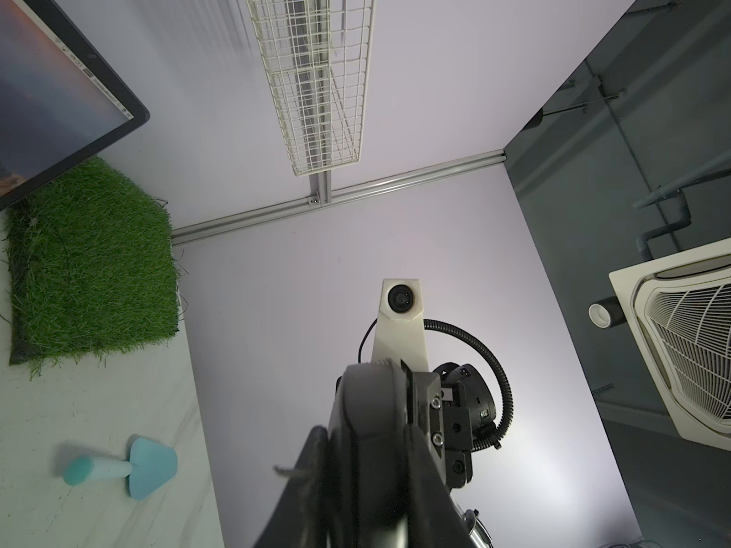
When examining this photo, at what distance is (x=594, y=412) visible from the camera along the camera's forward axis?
815 mm

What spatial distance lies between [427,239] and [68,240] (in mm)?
722

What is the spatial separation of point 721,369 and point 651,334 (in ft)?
1.061

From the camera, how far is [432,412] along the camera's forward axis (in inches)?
8.57

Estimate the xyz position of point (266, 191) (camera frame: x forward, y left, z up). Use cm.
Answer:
(74.5, 24.0, 18.7)

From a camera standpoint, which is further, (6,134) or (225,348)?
(225,348)

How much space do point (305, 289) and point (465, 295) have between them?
1.420 feet

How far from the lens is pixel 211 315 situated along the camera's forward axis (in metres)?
0.777

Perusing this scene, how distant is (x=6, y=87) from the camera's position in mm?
198

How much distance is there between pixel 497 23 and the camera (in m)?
0.476

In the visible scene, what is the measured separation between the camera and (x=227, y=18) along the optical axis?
0.361 metres

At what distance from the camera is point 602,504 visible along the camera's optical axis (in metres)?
0.779

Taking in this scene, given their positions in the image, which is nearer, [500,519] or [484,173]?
[500,519]

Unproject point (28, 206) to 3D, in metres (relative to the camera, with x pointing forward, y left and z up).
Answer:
(0.345, 0.375, 0.071)

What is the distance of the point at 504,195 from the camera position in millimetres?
908

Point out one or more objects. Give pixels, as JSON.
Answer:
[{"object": "black oval mouse", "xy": [374, 403]}]

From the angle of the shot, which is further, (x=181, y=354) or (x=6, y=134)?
(x=181, y=354)

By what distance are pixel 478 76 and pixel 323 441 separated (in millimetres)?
668
